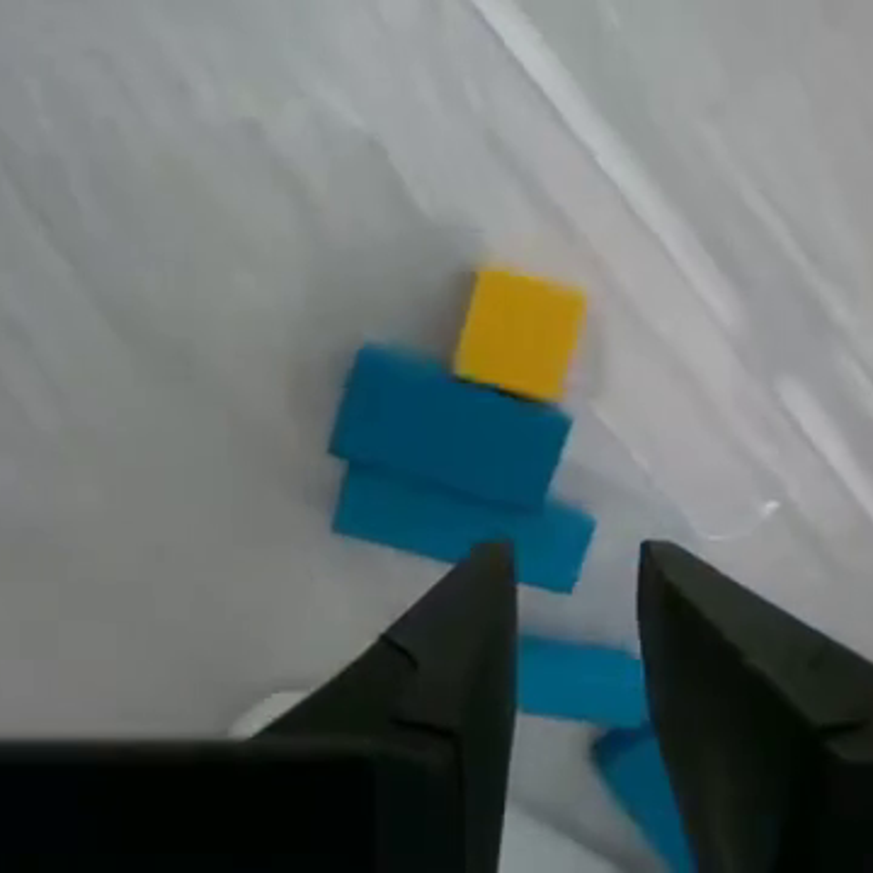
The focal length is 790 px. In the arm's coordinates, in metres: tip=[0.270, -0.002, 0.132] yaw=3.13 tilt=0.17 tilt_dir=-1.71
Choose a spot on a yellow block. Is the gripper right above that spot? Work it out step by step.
Yellow block: pixel (522, 328)
Where the gripper would land: (535, 433)
Offset right in the image ≈ -0.004 m
Offset up in the image ≈ 0.028 m
Image right, in the arm's axes = (cos(yaw), sin(yaw)) = (cos(3.13), sin(3.13)) = (-1.000, 0.012)
Image up, in the arm's axes = (-sin(yaw), cos(yaw)) = (-0.012, -1.000)
Move = offset right · image right + offset up · image up = -0.004 · (-1.000, 0.012) + 0.028 · (-0.012, -1.000) = (0.004, -0.028) m
New position = tip + move = (0.270, -0.002) + (0.004, -0.028) = (0.274, -0.030) m
Distance to move = √(0.004² + (-0.028)²) = 0.028 m
Lined up (within 0.02 m)? 0.028 ≥ 0.02, so no
